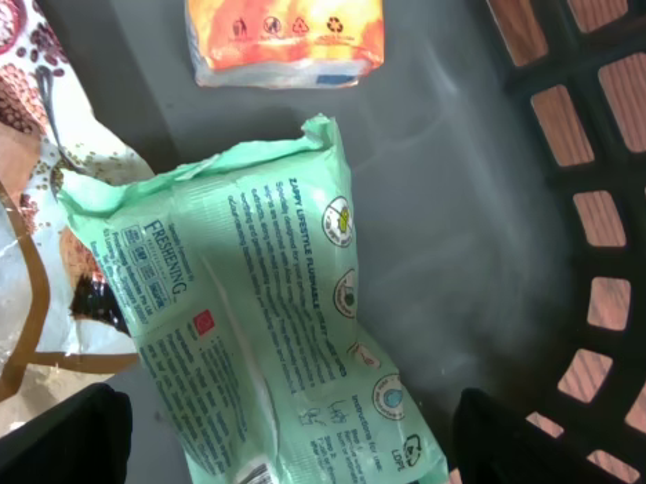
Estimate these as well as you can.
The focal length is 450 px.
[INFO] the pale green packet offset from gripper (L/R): Left by 18 millimetres
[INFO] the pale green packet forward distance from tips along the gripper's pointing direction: 35 millimetres
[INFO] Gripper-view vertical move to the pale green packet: Up
